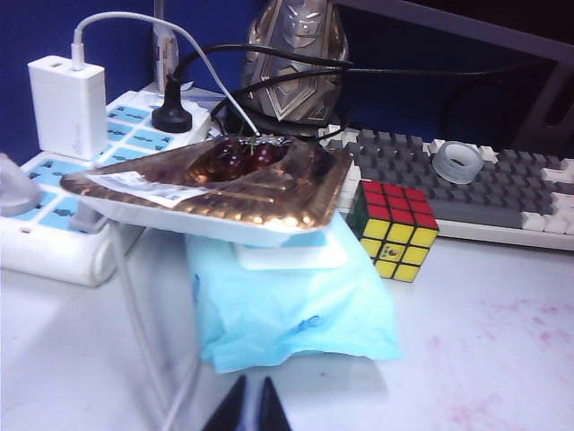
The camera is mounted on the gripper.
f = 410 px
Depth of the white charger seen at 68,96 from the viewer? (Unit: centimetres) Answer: 30.2
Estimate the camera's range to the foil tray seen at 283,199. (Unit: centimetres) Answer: 21.9
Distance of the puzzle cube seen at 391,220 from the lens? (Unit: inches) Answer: 12.1
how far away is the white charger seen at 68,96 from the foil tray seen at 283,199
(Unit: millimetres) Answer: 198
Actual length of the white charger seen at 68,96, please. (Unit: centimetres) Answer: 7.3
